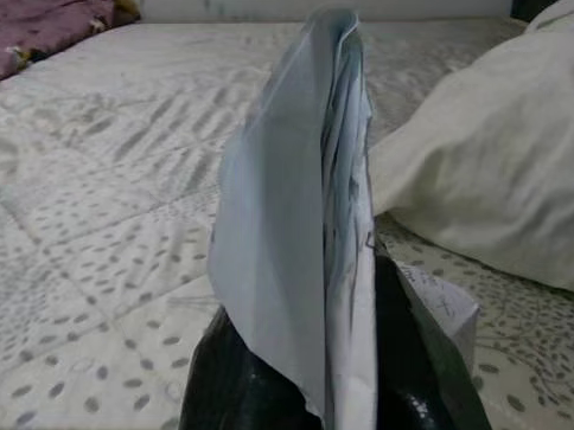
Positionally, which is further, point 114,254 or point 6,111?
point 6,111

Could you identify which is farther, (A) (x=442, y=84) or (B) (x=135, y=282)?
(A) (x=442, y=84)

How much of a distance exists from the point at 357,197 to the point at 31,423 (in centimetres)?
20.5

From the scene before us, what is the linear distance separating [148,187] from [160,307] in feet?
0.560

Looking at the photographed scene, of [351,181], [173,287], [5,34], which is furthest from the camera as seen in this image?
[5,34]

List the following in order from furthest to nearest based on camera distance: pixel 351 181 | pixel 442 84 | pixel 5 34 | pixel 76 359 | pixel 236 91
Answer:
pixel 5 34 → pixel 236 91 → pixel 442 84 → pixel 76 359 → pixel 351 181

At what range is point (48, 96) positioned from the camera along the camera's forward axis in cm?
69.1

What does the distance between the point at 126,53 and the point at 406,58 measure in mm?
553

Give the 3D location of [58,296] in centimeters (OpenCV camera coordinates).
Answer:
(-13.8, 4.9, 28.4)

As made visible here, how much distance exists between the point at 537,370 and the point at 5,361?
0.866 ft

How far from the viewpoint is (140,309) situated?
0.893ft

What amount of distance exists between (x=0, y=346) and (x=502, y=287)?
28.4 centimetres

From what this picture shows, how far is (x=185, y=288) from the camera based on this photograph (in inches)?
11.40

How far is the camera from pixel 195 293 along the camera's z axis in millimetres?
285

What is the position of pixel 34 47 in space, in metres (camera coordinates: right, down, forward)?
(-0.501, -0.331, 0.937)

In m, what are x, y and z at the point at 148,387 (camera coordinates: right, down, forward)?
(-0.066, 0.082, 0.225)

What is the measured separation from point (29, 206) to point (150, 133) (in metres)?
0.188

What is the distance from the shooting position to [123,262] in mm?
315

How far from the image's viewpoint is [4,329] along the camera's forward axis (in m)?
0.258

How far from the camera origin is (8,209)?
38.6cm

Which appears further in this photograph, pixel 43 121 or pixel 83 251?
pixel 43 121

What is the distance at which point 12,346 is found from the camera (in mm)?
247

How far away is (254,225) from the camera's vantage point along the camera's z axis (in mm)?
68
